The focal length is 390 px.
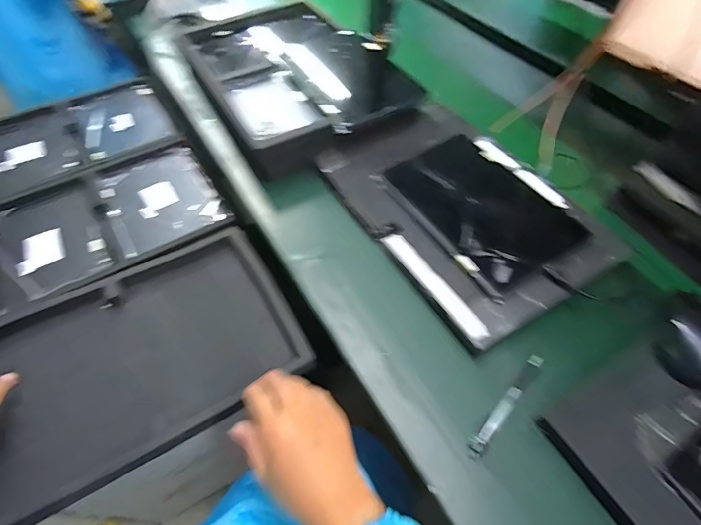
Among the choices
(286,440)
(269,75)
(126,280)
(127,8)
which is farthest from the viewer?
(127,8)

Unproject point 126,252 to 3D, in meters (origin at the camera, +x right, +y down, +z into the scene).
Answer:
(-0.378, -0.016, 0.651)

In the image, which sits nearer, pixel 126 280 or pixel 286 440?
pixel 286 440

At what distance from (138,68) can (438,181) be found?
1008 millimetres

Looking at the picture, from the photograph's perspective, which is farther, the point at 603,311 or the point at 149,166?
the point at 149,166

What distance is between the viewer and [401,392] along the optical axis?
0.435 metres

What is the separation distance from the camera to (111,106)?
902mm

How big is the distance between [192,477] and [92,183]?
61.6 cm

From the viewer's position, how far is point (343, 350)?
457 millimetres

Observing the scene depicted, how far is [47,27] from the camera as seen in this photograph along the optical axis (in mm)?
961

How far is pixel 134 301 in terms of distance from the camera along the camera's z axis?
60.8cm

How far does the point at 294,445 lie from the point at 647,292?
17.24 inches

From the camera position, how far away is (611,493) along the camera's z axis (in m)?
0.439

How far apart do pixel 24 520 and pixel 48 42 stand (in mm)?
1105

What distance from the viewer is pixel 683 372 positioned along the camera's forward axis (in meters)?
0.400

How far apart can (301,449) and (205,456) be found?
0.522 m

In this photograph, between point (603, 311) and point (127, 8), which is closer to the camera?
point (603, 311)

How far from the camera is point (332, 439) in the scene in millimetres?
369

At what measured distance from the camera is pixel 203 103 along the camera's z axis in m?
0.744

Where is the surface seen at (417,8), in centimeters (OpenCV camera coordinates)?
(17.7, -67.4, 102.2)

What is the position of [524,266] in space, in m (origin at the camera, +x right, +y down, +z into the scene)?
(0.214, 0.005, 0.474)

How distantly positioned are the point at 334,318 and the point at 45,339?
0.447 metres

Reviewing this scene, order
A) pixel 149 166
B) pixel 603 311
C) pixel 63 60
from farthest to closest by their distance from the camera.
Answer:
pixel 63 60, pixel 149 166, pixel 603 311
